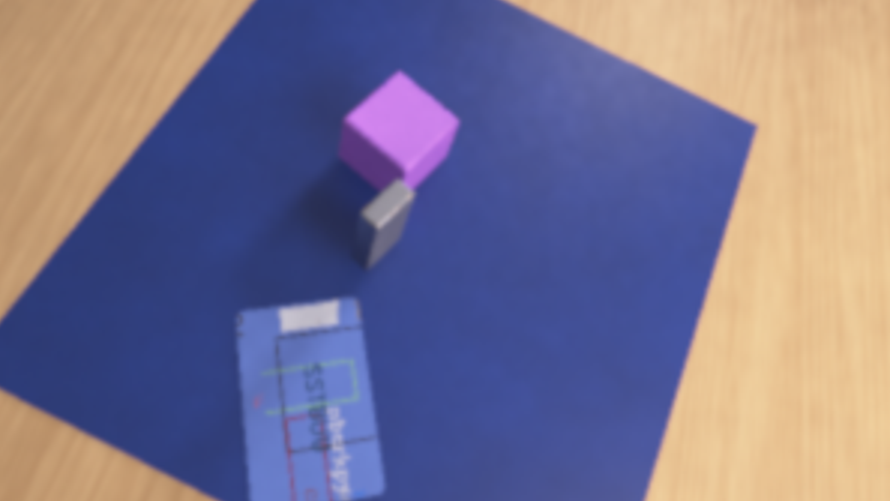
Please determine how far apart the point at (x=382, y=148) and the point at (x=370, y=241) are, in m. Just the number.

0.045

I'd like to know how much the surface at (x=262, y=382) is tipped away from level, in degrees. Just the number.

0

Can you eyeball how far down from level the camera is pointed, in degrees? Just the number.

66

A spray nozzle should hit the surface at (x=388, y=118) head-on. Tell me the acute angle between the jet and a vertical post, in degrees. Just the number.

0

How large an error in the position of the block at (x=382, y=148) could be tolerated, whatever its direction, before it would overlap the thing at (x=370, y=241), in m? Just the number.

0.013

